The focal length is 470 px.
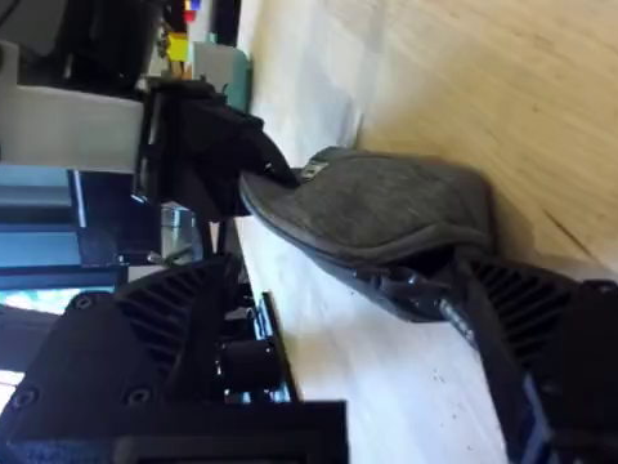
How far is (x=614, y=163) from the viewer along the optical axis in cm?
17.1

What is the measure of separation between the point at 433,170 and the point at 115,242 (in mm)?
2369

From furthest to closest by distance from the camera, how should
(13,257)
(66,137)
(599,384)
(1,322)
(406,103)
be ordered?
(13,257)
(1,322)
(66,137)
(406,103)
(599,384)

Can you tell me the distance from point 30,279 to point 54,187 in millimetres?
473

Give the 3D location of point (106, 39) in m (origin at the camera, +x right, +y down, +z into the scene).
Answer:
(-0.169, -0.161, 0.403)

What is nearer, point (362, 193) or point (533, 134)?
point (533, 134)

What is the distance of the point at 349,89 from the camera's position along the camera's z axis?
1.331ft

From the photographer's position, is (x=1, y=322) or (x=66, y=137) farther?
(x=1, y=322)

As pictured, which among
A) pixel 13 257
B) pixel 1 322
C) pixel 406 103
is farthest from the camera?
pixel 13 257

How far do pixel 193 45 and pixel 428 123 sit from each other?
54.8 centimetres

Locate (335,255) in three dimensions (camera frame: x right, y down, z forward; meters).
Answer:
(0.013, 0.011, 0.221)

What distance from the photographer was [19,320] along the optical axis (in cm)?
48.7

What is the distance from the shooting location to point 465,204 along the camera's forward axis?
0.223m

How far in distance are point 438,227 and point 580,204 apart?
5.8 cm

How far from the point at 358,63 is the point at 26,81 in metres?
0.246

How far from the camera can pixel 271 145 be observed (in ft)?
1.214

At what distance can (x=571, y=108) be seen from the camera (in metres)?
0.189

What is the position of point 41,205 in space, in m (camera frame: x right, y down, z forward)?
(-1.257, -0.126, 2.314)

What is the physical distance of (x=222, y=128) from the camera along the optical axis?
1.190ft

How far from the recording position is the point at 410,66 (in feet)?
1.017

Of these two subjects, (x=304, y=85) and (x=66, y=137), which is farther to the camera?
(x=304, y=85)

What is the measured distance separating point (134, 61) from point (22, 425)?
1.220 ft

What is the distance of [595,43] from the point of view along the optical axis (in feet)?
0.585
